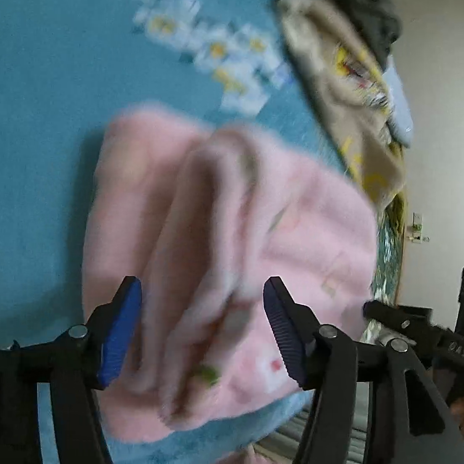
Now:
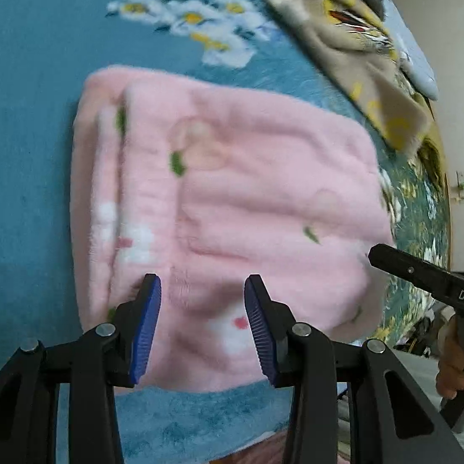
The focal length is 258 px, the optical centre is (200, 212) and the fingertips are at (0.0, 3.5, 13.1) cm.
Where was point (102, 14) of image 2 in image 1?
[127, 27]
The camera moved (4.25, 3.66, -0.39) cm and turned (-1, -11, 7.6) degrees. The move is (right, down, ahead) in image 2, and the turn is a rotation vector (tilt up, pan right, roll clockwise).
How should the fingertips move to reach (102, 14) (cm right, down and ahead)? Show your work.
Same point in image 1: (127, 27)
Lens distortion: too large to triangulate
Depth ≈ 16.2 cm
Right of the camera ≈ -8.5 cm
Down from the camera ≈ -17.2 cm
From the fingertips = (right, down, depth) - fingertips = (-8.5, -17.2, 16.2) - (0.0, 3.5, 13.1) = (-8.5, -20.7, 3.1) cm
Is that point where the fingertips would close? no
